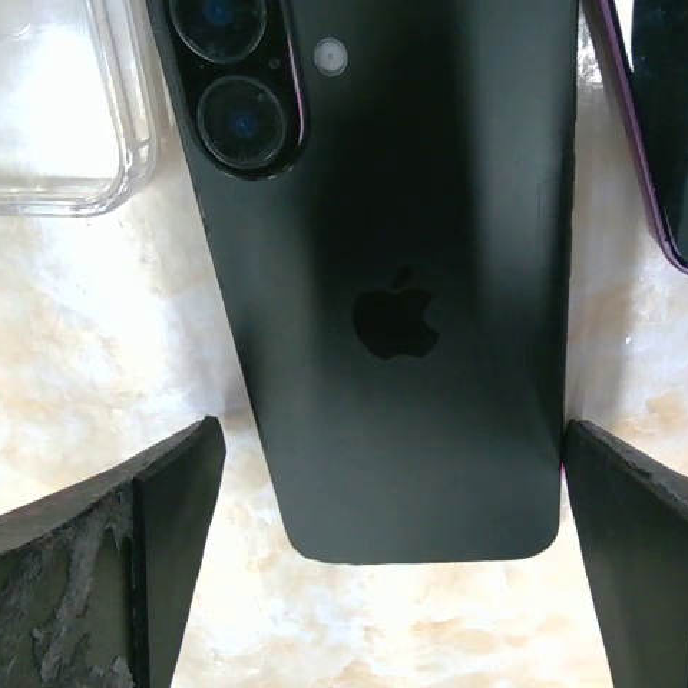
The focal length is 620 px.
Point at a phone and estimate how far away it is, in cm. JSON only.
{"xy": [376, 113], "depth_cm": 10.0}
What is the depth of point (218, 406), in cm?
15.3
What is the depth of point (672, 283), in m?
0.131
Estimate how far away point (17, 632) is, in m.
0.069
